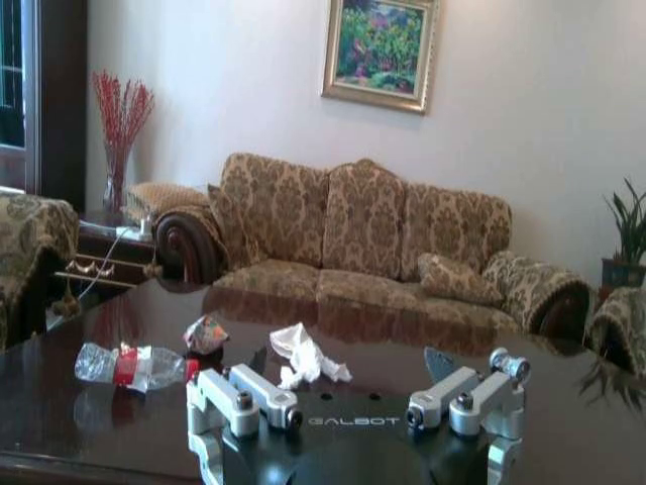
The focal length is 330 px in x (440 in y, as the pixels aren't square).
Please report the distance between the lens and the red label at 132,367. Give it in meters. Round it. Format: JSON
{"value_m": 0.59}

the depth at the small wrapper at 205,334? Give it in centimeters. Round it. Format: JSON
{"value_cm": 74}

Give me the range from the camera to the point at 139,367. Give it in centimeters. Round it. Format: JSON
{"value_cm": 59}

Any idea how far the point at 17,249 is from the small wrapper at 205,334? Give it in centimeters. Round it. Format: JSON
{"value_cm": 86}

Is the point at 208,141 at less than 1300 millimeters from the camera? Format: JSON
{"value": false}

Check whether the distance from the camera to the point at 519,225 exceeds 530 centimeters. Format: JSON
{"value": false}

